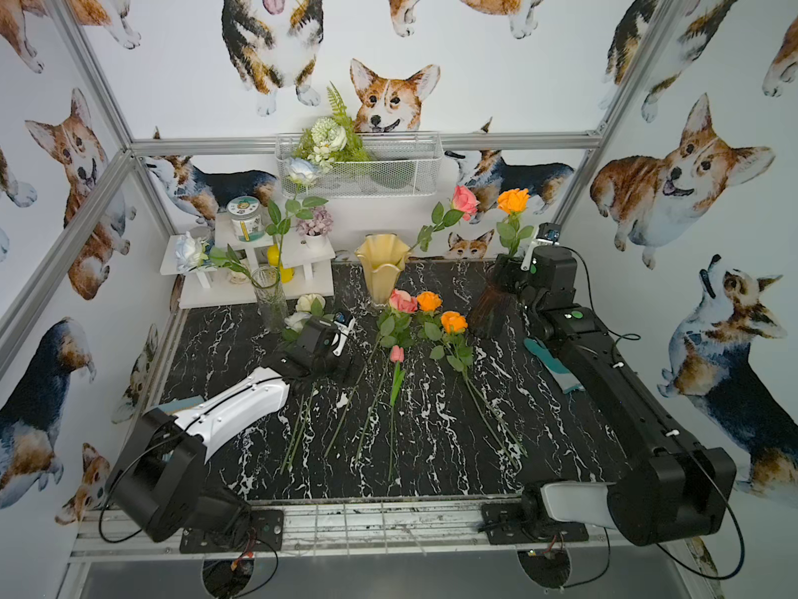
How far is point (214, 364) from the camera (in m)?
1.005
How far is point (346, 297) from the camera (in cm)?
115.8
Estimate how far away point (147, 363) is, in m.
1.035
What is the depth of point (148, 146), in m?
0.936
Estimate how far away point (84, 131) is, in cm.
79.8
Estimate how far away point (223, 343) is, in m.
1.055
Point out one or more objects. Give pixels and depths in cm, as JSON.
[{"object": "clear jar green lid", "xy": [248, 223], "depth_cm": 93.1}, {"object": "clear ribbed glass vase", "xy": [271, 297], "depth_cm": 96.9}, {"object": "green fern white flower bouquet", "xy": [332, 139], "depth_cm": 79.0}, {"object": "yellow fluted vase", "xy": [382, 258], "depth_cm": 103.2}, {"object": "pink tulip", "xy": [397, 353], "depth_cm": 98.8}]
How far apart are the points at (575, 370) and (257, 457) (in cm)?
67.2
